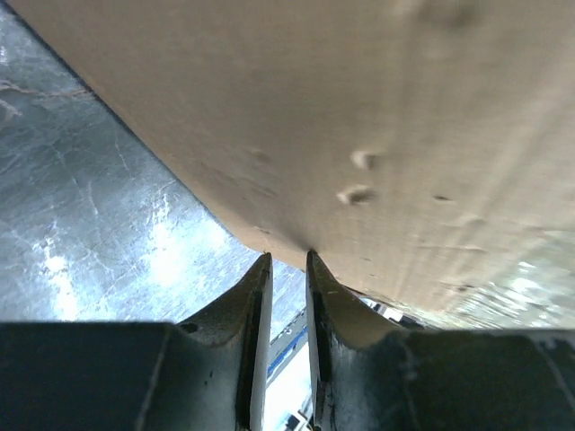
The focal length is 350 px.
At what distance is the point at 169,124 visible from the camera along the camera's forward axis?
0.092 meters

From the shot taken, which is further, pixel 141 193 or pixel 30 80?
pixel 141 193

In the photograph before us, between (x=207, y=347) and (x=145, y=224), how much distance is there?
0.347 feet

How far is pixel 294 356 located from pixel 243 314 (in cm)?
45.1

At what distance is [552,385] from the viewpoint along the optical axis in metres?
0.030

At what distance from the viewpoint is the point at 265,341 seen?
0.124 meters

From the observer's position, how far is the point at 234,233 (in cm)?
18.9

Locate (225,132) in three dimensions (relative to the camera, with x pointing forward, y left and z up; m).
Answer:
(0.081, 0.016, 0.019)

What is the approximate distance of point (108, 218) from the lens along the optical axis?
0.122 meters

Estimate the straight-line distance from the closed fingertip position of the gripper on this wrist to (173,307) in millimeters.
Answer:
75

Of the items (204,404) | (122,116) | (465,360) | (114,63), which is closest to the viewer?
(465,360)

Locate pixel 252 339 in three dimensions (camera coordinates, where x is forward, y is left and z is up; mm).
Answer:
(86, 10, -30)

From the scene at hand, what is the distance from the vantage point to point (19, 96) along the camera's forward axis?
0.083m

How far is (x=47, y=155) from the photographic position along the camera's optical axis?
95mm

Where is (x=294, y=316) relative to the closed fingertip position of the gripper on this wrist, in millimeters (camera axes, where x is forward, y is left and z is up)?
(251, -4, -95)

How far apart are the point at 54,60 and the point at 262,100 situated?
60 millimetres

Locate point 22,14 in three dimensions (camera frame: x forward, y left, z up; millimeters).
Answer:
(74, 57, 43)

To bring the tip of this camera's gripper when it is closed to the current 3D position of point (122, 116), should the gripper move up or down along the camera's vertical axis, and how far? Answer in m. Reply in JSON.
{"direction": "up", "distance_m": 0.049}

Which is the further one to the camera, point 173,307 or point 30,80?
point 173,307

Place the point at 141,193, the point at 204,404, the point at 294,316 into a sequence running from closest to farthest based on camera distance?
the point at 204,404 → the point at 141,193 → the point at 294,316

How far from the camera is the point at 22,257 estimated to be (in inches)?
4.06

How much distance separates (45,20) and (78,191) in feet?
0.166

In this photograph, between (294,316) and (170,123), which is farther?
(294,316)

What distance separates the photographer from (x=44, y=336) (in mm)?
33

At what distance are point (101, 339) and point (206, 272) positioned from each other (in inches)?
6.48

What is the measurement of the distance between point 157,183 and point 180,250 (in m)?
0.043

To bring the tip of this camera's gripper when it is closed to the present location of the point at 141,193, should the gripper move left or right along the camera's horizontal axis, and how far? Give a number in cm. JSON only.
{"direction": "left", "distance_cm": 5.3}
